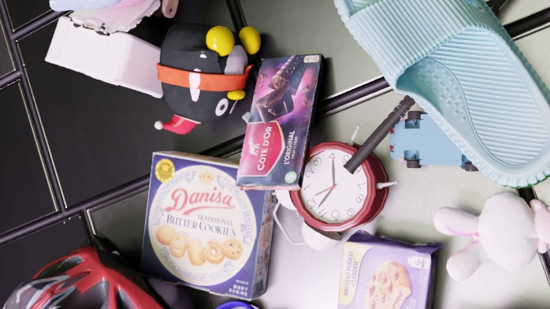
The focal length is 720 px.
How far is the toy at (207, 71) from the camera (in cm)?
77.0
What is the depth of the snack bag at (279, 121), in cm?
74.6
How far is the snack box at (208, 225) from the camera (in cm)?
80.2
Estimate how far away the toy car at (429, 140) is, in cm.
71.0
